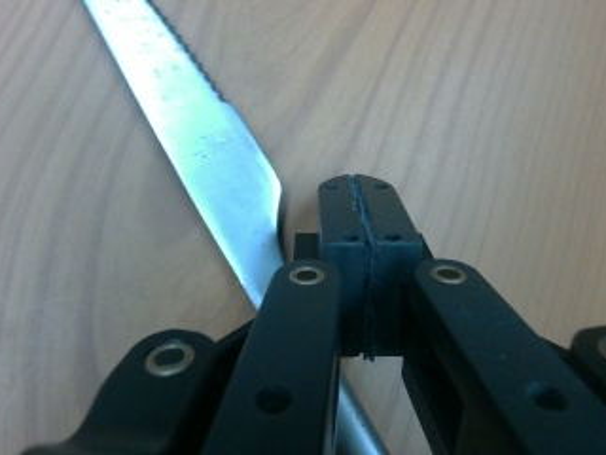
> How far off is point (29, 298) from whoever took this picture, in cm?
About 10.1 centimeters from the camera.
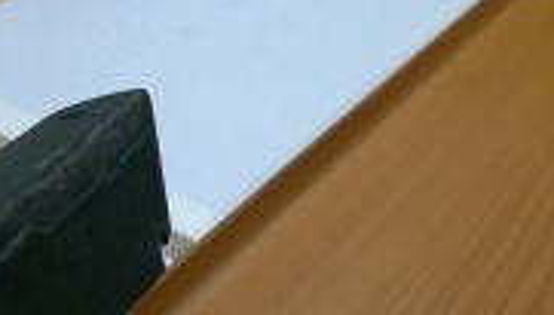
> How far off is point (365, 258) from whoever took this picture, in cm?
About 24.3 centimeters from the camera.
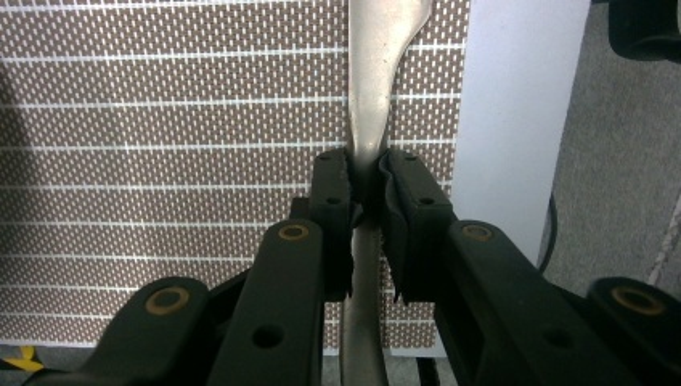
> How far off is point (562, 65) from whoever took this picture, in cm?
About 9.4 centimeters from the camera.
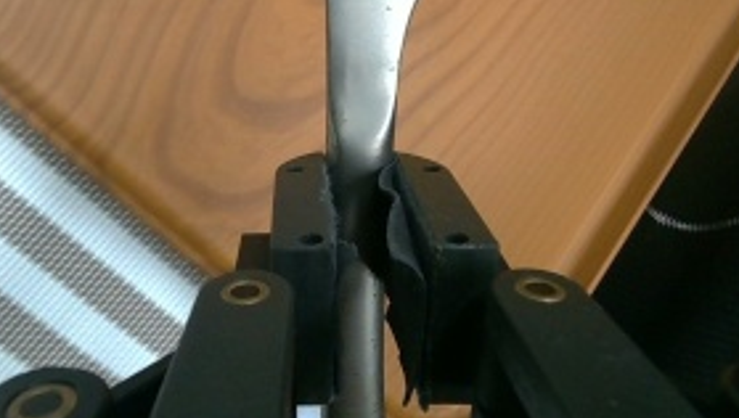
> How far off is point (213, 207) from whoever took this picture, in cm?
About 17.1 centimeters from the camera.
